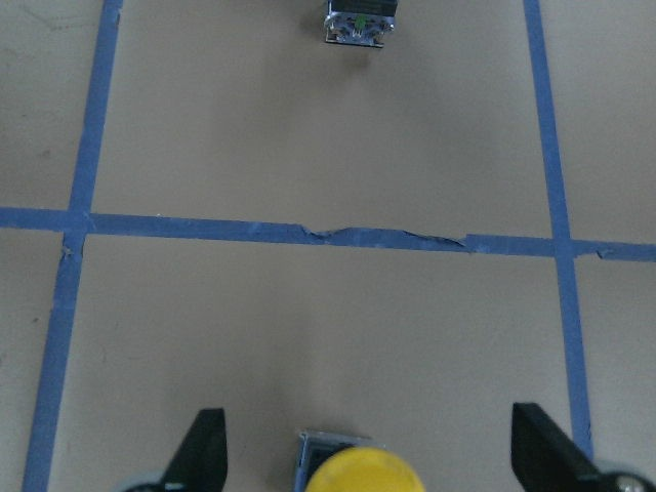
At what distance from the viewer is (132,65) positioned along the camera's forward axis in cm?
24.4

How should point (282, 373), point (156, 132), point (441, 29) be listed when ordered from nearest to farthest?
point (282, 373) → point (156, 132) → point (441, 29)

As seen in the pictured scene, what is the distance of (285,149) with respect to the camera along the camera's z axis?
9.51 inches

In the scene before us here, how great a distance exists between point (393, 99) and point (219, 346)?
0.154 m

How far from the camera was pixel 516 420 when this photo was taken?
0.142 metres

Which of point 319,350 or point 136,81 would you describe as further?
point 136,81

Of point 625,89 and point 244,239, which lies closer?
point 244,239

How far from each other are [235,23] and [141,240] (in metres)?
0.127

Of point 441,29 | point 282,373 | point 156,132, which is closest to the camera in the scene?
point 282,373

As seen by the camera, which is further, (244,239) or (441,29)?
(441,29)

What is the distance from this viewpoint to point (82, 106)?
0.235 m

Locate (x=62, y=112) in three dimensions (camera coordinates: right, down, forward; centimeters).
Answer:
(-13.2, -6.6, 23.3)

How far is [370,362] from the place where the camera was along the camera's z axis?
0.723ft

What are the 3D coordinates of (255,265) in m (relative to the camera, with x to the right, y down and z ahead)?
(-0.035, 0.009, 0.225)

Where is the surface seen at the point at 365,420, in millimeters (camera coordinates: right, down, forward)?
(16, 78, 214)

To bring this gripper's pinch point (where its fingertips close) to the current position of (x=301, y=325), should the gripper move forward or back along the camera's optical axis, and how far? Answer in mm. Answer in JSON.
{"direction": "forward", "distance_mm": 61}

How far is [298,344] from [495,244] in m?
0.111

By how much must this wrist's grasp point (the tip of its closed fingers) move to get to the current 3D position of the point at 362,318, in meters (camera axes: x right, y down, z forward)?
(0.003, -0.024, 0.065)

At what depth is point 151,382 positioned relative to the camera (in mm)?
208

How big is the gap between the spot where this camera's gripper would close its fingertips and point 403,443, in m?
0.065

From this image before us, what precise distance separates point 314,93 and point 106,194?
11.5 cm

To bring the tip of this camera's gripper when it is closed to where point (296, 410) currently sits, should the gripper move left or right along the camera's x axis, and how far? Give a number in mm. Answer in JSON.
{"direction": "left", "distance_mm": 27}

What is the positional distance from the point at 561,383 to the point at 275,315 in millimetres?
140

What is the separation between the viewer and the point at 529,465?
13.3 cm

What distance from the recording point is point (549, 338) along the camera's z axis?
0.763 feet

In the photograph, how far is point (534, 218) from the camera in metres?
0.247

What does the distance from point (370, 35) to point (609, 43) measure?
14.6 cm
